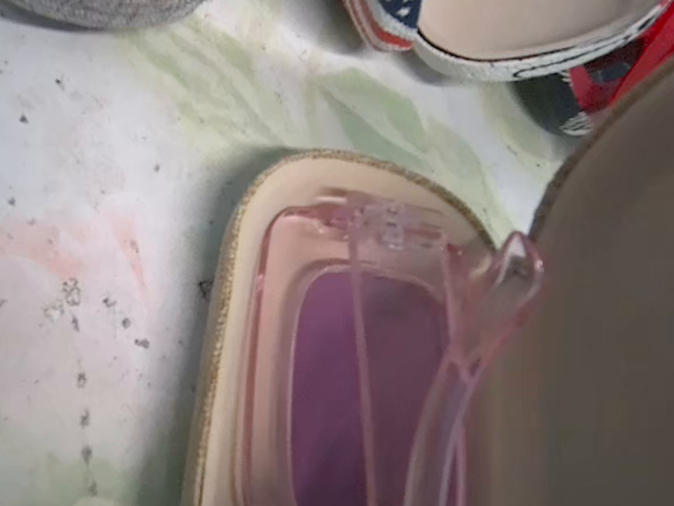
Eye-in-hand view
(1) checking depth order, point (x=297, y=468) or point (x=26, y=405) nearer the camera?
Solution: Point (x=26, y=405).
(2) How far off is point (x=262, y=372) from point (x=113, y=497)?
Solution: 1.4 inches.
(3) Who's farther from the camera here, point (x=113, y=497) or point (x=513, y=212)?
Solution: Point (x=513, y=212).
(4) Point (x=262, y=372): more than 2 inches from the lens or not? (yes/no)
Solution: Yes.
